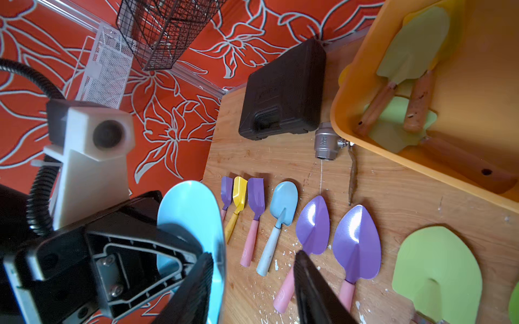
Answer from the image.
Which way, left or right, should you tell someone standing in front of the camera and facing it to turn so the purple shovel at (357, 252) is straight ahead?
=> left
Which way should the gripper move sideways to bump into the purple shovel, left or right, from the camera's view?
=> right
